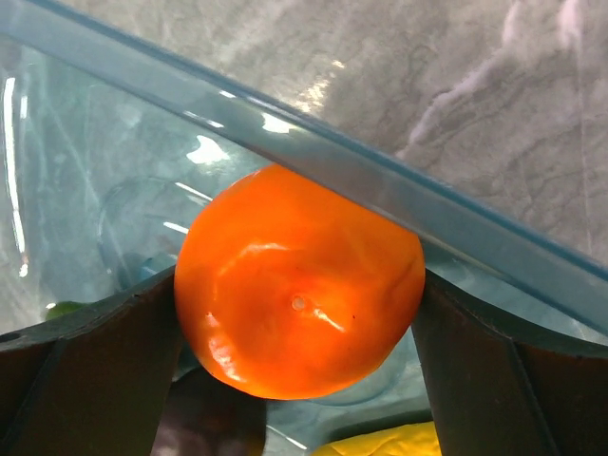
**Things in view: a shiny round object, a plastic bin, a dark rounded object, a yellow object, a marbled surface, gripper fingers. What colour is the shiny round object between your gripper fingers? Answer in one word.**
Orange

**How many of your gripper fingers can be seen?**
Two fingers

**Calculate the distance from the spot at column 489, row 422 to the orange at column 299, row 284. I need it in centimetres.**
5.5

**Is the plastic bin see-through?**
Yes, the plastic bin is see-through.

